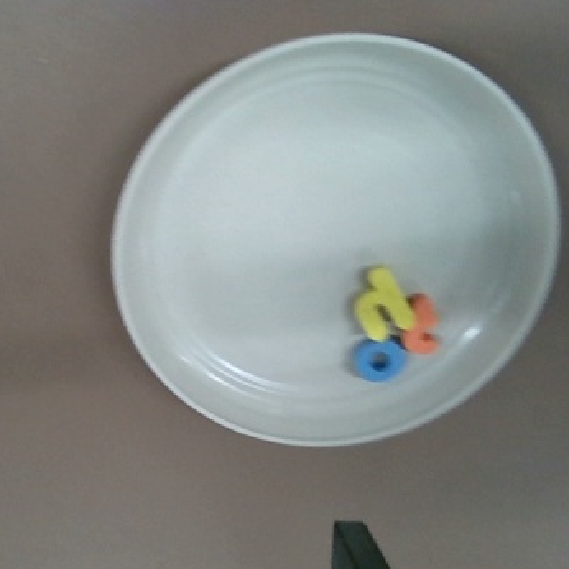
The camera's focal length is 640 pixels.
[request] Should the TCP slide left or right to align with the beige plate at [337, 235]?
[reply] right
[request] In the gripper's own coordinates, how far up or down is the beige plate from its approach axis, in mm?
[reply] up 75
